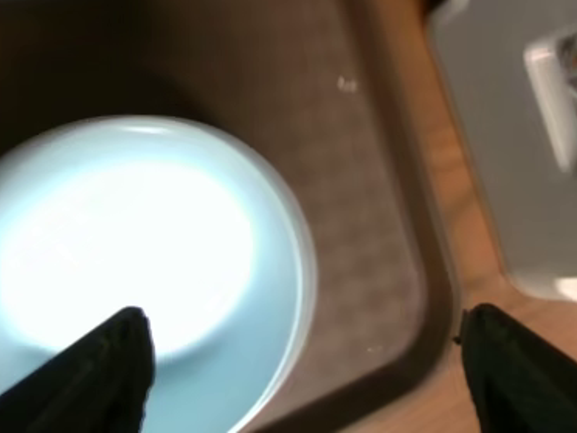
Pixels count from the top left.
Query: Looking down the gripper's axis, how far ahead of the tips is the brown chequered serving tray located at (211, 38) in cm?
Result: Approx. 17 cm
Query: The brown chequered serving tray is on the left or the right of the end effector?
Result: Left
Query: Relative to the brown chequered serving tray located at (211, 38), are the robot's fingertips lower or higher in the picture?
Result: Lower
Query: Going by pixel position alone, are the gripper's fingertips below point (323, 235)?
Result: Yes
